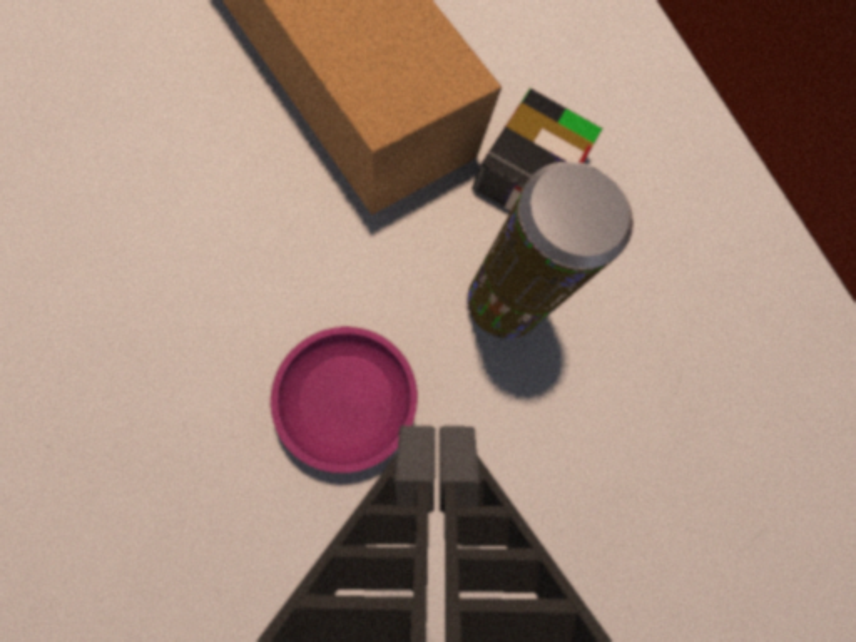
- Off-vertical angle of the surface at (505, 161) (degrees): 90
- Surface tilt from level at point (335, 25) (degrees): 0
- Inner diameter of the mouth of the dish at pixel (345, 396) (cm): 8
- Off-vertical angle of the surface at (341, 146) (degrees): 0
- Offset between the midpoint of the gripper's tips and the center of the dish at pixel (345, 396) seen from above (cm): 5
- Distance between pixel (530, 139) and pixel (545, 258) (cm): 17
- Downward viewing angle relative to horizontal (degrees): 73
